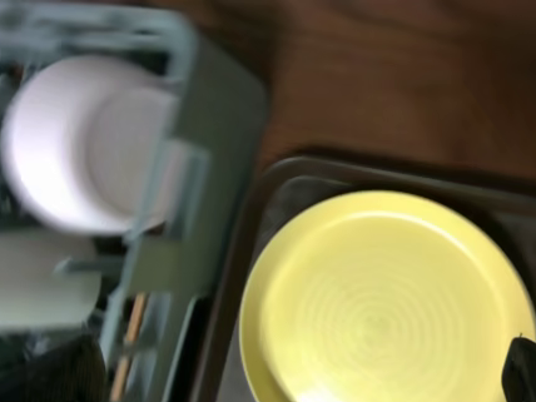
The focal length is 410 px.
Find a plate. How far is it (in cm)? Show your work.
Location: (386, 307)
Endpoints: (239, 319), (535, 321)
Apparent size = sqrt((535 - 239)**2 + (321 - 319)**2) = 296 px
Actual size ~ 18.3 cm
Depth = focal length * actual size / apparent size = 410 * 18.3 / 296 = 25.3 cm
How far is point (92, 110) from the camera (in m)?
0.22
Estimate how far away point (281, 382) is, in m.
0.29
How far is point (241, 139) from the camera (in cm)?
28.8
